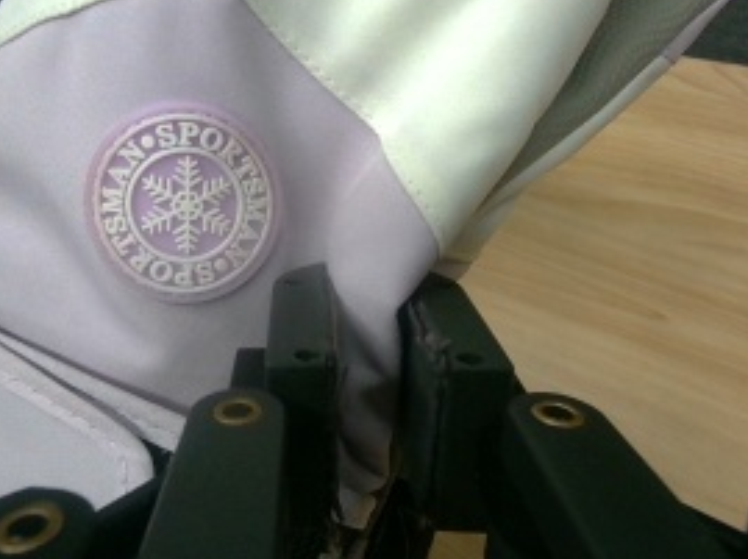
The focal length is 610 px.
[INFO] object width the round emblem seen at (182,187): 0.028 metres
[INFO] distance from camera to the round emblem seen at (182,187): 0.093 metres
